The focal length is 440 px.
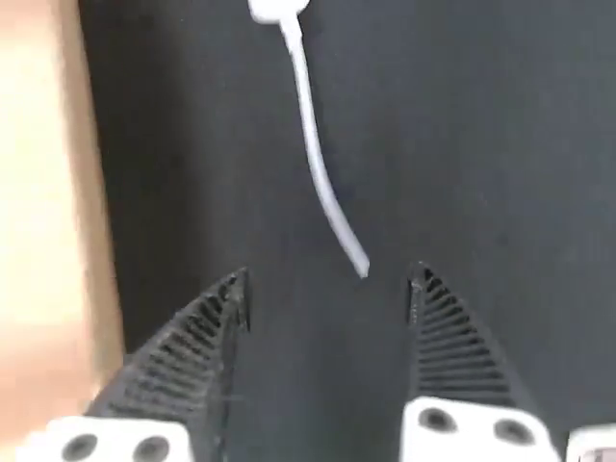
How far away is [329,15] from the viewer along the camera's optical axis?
0.620ft

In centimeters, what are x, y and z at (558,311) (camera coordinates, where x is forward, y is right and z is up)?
(21.5, 12.5, -4.3)

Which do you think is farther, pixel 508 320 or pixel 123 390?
pixel 508 320

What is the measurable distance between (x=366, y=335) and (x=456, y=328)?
95 mm

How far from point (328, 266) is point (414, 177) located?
0.185 feet

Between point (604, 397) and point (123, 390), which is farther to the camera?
point (604, 397)

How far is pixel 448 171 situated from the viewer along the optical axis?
0.202 meters

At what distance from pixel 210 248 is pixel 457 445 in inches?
4.92

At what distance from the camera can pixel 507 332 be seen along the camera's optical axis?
20.8cm

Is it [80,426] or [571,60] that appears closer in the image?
[80,426]

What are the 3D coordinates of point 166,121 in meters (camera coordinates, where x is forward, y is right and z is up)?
(0.174, -0.054, 0.041)

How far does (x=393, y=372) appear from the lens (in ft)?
0.640

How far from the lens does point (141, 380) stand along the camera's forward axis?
89mm

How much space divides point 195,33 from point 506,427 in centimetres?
17.0

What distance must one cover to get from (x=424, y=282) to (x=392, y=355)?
88 mm

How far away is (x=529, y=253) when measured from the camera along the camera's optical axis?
212mm

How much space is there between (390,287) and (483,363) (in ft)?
0.341

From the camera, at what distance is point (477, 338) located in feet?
0.319

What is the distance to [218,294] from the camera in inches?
4.63

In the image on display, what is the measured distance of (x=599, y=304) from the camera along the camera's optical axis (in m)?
0.221

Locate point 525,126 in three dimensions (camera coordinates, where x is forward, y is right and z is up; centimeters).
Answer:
(21.0, 10.7, 4.7)
